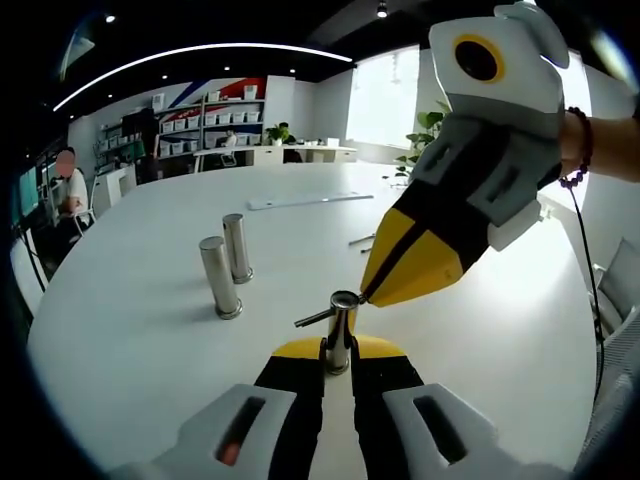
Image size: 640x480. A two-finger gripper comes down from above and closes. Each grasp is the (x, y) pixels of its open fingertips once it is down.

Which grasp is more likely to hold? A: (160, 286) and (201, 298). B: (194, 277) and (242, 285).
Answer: B

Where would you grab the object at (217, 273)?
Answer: [[194, 283], [243, 270]]

